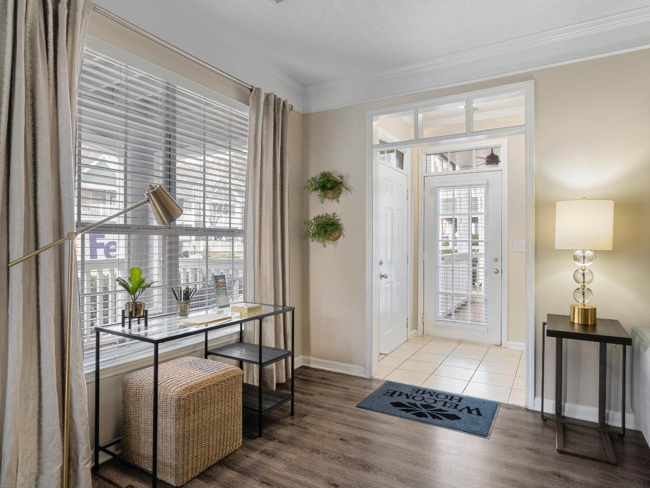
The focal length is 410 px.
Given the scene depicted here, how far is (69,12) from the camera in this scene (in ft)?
6.56

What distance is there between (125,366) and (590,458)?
2711mm

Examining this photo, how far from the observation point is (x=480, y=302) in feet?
15.6

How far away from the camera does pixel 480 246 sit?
4.73m

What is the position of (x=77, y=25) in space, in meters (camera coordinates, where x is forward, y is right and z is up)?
(2.01, -1.21, 1.07)

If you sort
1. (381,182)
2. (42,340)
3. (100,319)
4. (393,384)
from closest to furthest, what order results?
1. (42,340)
2. (100,319)
3. (393,384)
4. (381,182)

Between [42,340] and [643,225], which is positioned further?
[643,225]

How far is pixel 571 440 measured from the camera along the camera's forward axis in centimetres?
250

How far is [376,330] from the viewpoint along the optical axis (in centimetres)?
374

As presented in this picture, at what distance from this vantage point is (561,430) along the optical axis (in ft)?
8.26

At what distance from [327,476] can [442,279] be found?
10.7 ft

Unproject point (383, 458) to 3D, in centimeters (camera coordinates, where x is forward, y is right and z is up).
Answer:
(231, 34, -122)

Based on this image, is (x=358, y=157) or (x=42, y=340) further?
(x=358, y=157)

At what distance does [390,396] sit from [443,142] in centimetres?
210

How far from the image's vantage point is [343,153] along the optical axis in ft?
12.3

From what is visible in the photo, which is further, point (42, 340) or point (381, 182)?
point (381, 182)

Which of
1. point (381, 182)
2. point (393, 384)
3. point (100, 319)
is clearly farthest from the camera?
point (381, 182)

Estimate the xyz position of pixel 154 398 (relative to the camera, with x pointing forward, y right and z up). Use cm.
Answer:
(198, -83, -75)

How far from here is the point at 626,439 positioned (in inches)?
98.6

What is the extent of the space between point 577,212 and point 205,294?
8.41 ft

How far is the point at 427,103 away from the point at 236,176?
5.51 feet

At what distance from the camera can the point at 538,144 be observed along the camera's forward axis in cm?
292

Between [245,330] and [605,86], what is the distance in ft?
10.1
